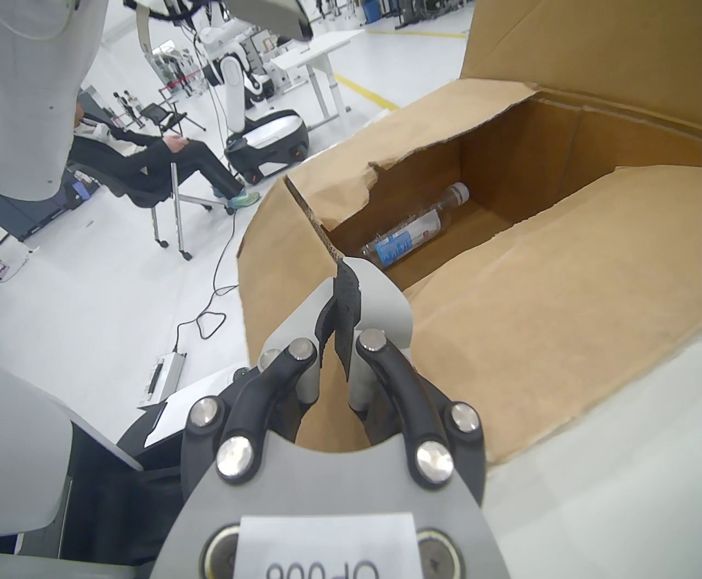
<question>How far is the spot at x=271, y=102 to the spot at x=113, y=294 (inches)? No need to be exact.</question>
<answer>128 inches.</answer>
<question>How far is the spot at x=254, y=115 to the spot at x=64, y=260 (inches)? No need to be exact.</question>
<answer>111 inches.</answer>
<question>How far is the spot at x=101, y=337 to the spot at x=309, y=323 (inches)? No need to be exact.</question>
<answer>86 inches.</answer>
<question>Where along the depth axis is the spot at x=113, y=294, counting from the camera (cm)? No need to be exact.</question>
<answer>189 centimeters.</answer>
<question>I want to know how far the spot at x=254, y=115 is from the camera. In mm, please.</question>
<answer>3504 millimeters.</answer>
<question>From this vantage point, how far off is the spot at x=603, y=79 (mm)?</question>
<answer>169 millimeters.</answer>
